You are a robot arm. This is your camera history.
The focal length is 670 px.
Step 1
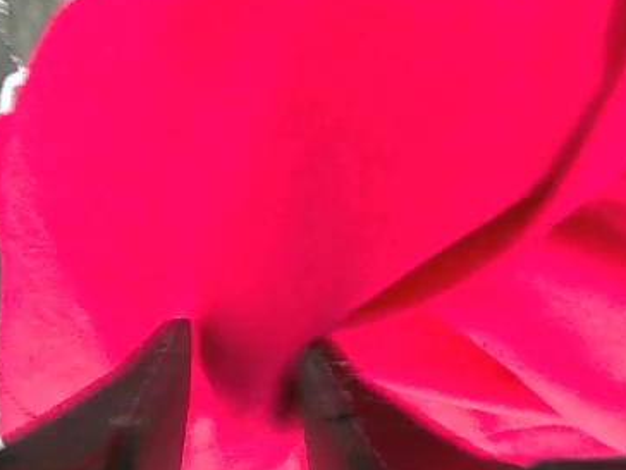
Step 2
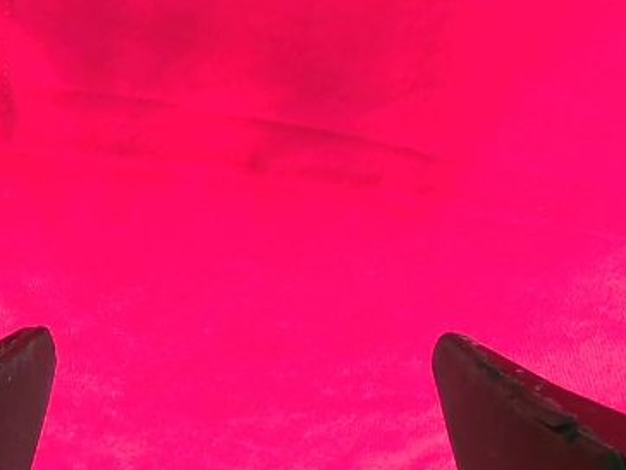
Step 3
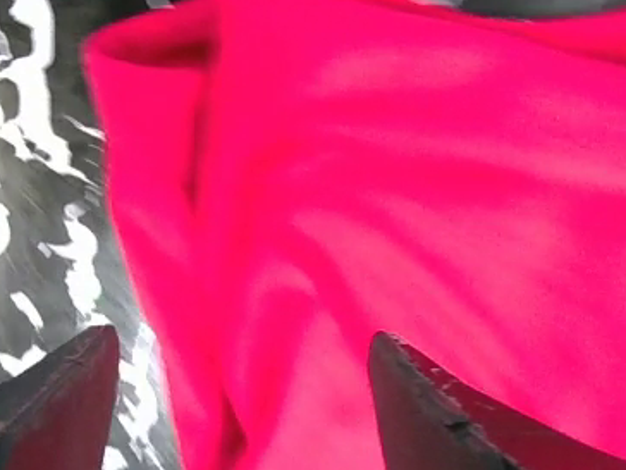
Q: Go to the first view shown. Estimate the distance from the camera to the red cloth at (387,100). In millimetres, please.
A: 133
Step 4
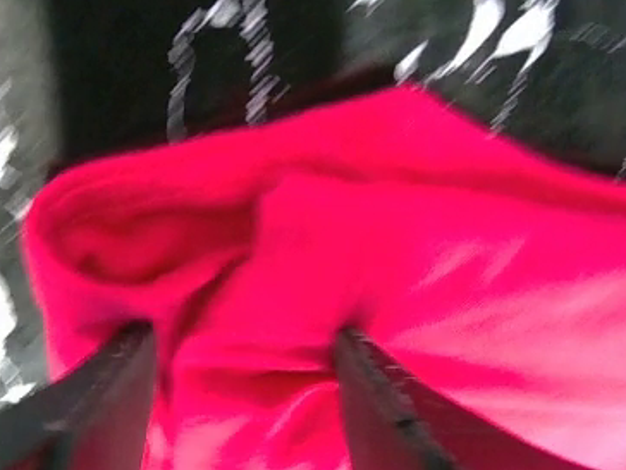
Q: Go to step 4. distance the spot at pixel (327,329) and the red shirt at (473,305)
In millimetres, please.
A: 36
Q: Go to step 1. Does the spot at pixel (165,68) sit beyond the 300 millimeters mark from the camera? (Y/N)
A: N
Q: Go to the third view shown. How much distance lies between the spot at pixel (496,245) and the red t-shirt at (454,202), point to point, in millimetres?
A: 21
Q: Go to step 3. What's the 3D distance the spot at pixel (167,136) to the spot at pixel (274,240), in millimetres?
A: 40
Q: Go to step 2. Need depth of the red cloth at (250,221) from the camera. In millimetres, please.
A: 171
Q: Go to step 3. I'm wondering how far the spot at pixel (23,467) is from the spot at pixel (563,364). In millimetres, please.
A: 197
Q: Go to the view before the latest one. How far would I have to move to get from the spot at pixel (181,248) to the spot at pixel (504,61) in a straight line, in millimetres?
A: 104
